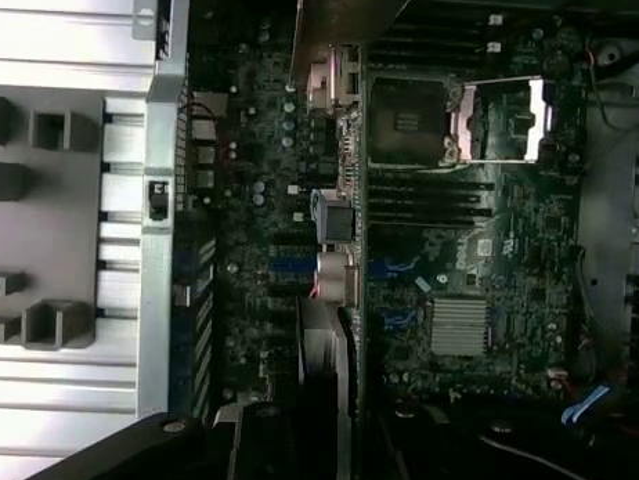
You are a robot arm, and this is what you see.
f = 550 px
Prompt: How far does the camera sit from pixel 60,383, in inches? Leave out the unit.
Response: 17.6

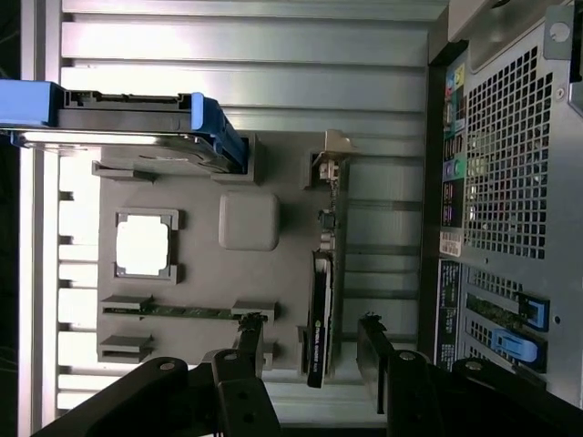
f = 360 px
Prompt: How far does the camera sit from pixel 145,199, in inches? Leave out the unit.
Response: 12.4

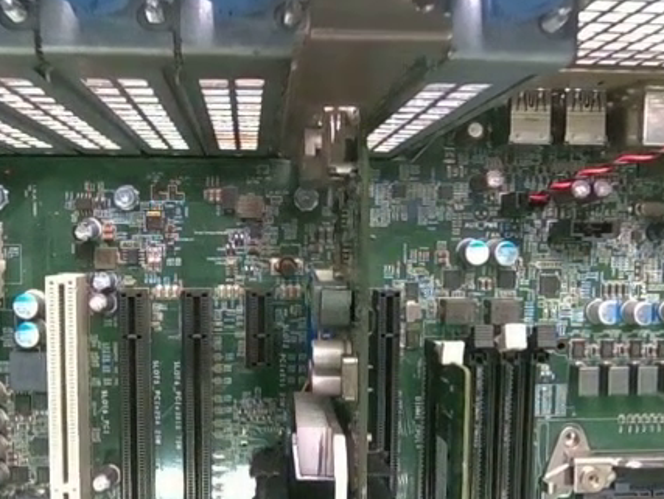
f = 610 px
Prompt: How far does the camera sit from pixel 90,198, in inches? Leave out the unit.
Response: 7.6

